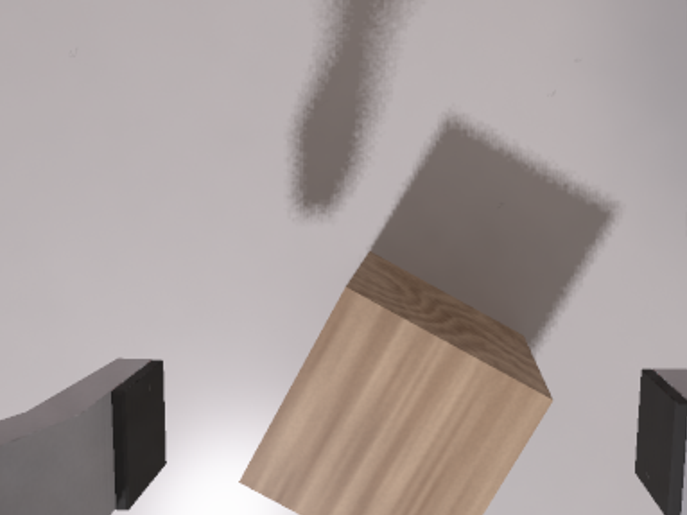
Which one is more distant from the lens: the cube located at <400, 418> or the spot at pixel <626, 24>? the spot at pixel <626, 24>
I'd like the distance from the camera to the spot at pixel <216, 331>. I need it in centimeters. 20.3 centimetres
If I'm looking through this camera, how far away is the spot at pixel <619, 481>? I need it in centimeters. 19.3 centimetres
